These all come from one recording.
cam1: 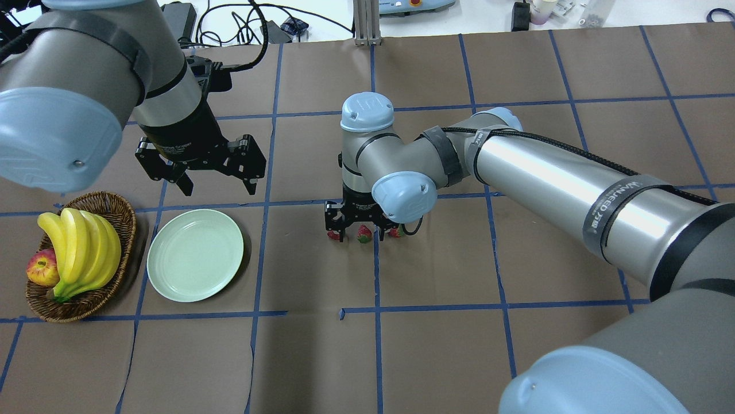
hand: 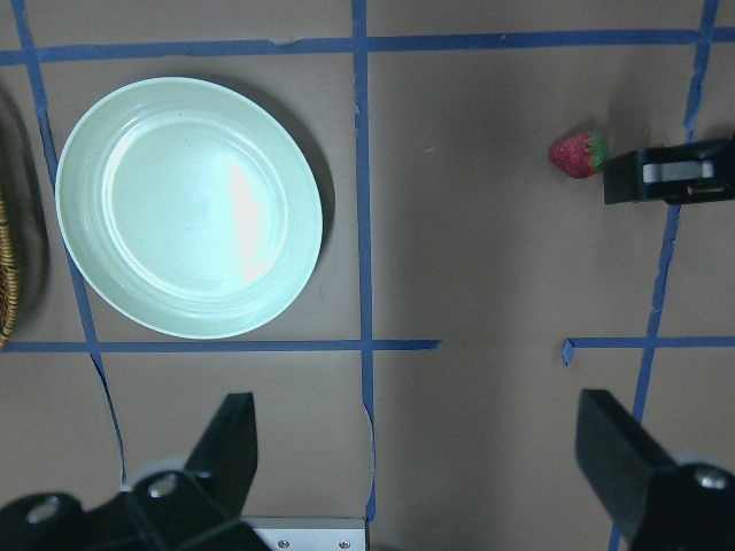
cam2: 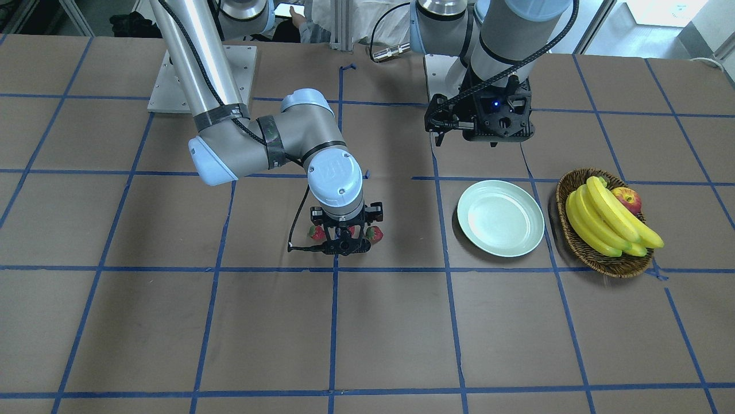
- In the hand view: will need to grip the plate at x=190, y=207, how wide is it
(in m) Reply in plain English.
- The plate at x=190, y=207: about 0.197 metres.
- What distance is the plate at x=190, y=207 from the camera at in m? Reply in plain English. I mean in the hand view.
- It's 0.415 metres away.
